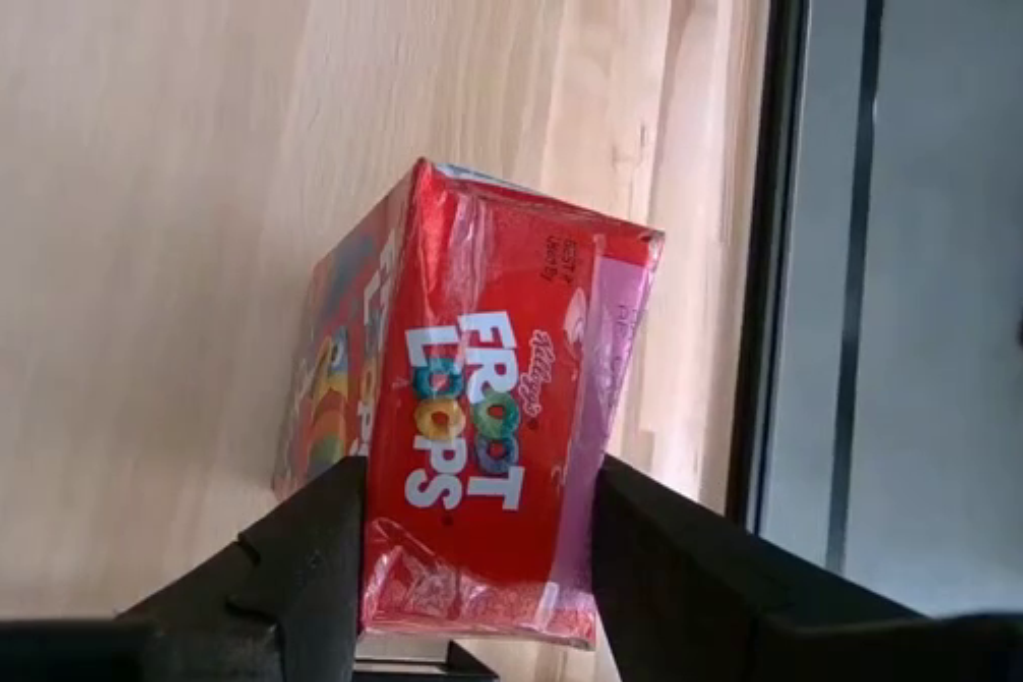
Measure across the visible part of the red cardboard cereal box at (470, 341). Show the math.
Physical span ≈ 6.6 cm
Opposite edges: (421, 633), (498, 181)
Span in pixels = √((498 - 421)² + (633 - 181)²) = 459 px
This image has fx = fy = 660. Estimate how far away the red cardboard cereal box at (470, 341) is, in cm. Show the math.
Depth = focal length × physical span / span in pixels = 660 × 6.6 / 459 = 9.5 cm
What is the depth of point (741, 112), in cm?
49.7
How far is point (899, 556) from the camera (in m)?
1.779
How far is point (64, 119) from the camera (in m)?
0.187
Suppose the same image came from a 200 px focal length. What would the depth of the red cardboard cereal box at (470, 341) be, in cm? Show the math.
Depth = focal length × physical span / span in pixels = 200 × 6.6 / 459 = 2.9 cm
